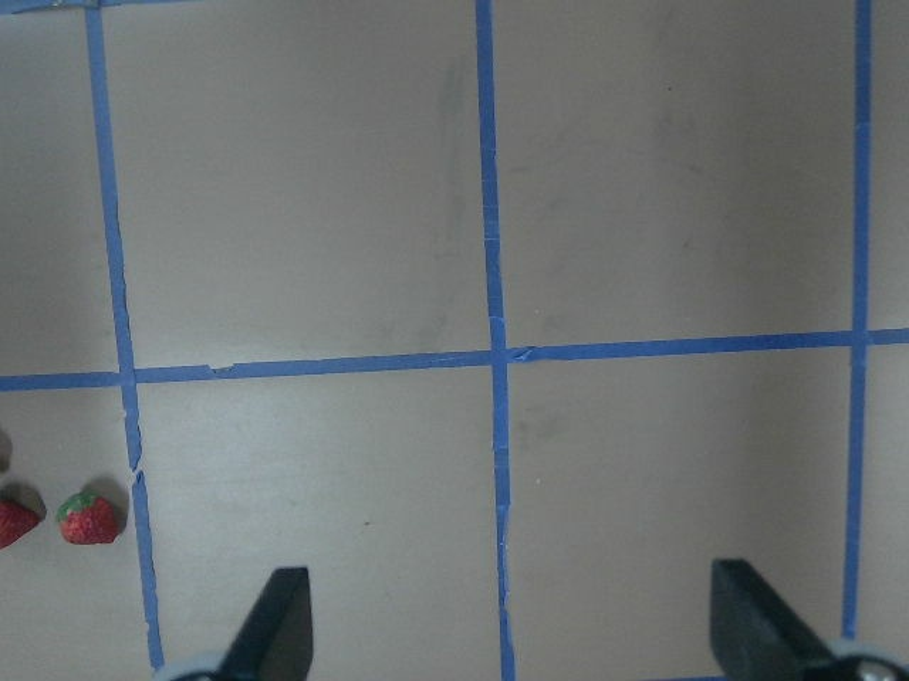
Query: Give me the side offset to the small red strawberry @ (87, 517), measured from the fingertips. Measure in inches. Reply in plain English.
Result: To be in line with the small red strawberry @ (87, 517), the fingertips should slide 9.9in left.
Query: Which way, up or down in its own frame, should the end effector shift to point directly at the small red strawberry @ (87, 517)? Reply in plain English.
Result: To aim directly at the small red strawberry @ (87, 517), the end effector must shift, in its own frame, down.
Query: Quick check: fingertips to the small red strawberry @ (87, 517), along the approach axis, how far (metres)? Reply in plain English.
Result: The gripper's remaining advance to be level with the small red strawberry @ (87, 517) is 0.250m.
